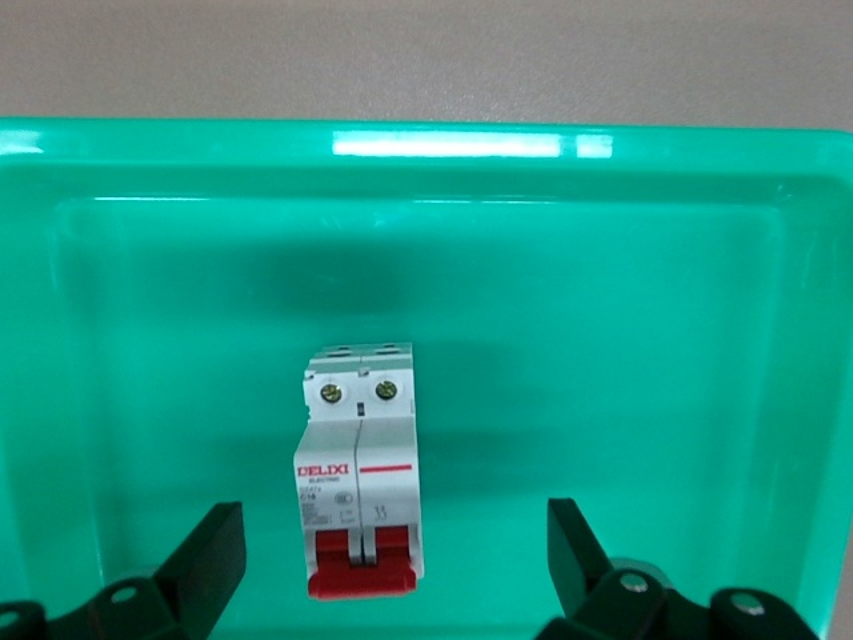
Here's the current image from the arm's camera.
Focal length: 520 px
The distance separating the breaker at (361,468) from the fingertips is 0.023 meters.
